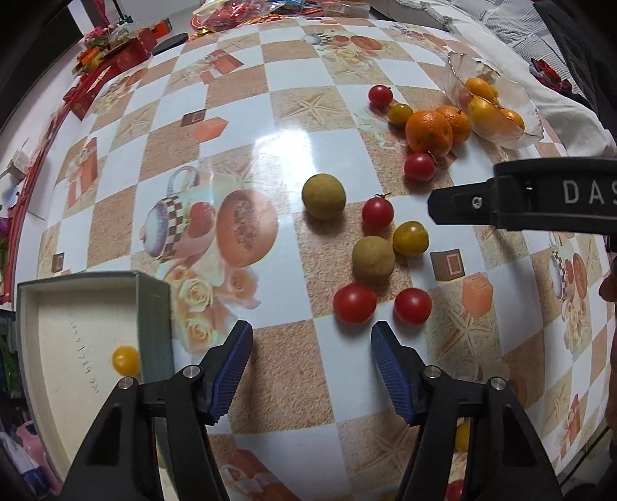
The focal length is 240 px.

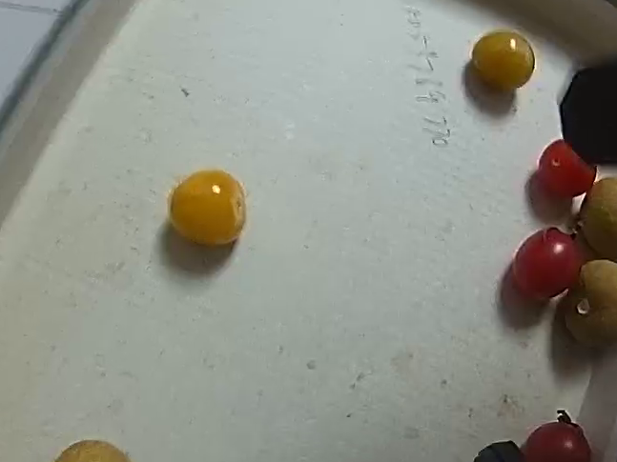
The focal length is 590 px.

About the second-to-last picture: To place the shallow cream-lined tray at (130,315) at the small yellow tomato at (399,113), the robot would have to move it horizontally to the right in the image.
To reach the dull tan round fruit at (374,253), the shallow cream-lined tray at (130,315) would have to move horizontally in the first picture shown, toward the right.
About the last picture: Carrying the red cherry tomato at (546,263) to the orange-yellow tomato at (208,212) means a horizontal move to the left in the frame.
